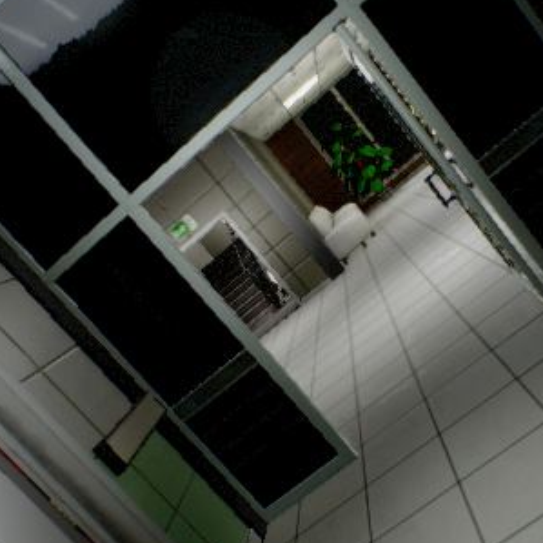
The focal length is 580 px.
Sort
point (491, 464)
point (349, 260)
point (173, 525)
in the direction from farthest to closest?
point (349, 260) → point (173, 525) → point (491, 464)

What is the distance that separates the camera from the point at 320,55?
11.3m

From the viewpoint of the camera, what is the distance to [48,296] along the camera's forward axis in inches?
135

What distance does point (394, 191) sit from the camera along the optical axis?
15.7 m

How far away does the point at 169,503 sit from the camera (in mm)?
3018

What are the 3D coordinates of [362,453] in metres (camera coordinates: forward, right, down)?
(3.49, 0.57, 1.13)

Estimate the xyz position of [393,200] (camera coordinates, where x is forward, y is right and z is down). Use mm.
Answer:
(14295, 3052, -1694)

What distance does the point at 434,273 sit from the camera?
581cm

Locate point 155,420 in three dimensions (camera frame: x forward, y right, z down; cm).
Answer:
(337, -66, 88)

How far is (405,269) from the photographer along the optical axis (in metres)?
6.89

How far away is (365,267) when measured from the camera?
8984mm

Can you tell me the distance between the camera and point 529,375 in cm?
285

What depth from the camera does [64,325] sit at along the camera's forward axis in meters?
3.38

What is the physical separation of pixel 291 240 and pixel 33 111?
7.10m

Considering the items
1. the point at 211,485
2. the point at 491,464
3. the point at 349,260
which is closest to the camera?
the point at 491,464

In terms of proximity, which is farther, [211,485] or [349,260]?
[349,260]

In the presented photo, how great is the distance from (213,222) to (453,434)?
7860 mm

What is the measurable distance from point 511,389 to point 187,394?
6.13ft

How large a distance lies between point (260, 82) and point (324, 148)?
523 inches

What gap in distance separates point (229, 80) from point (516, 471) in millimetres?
2418

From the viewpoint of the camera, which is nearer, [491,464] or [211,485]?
[491,464]

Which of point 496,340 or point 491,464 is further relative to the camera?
point 496,340

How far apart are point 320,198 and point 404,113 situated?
1319 centimetres
